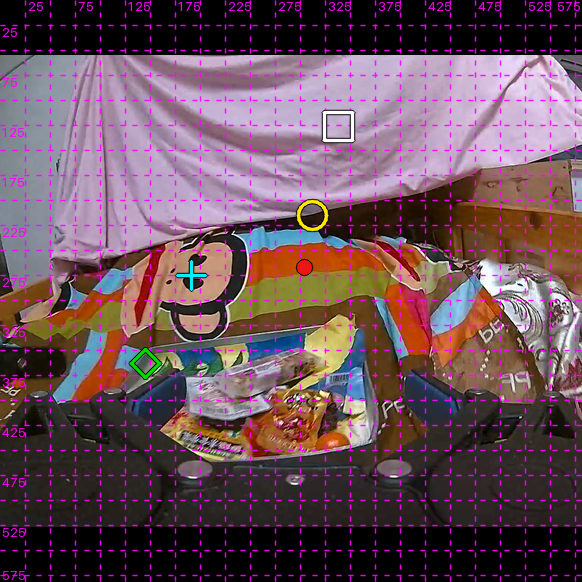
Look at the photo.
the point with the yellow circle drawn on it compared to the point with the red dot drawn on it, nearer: The point with the red dot drawn on it.
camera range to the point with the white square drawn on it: 64.9 cm.
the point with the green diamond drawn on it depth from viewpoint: 52.0 cm.
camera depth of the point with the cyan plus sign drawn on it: 67.9 cm.
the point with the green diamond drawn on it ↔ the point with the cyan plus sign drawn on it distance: 22.2 cm.
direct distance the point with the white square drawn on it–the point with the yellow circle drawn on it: 22.5 cm.
